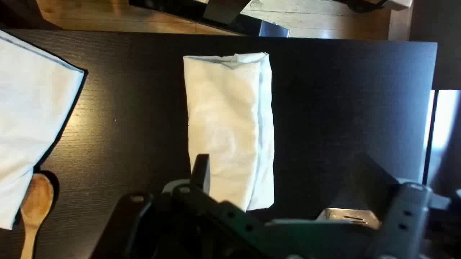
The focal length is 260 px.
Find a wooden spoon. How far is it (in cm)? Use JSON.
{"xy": [36, 201], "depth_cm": 40.9}
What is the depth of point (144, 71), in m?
0.413
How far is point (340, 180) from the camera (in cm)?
51.6
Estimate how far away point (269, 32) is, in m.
1.154
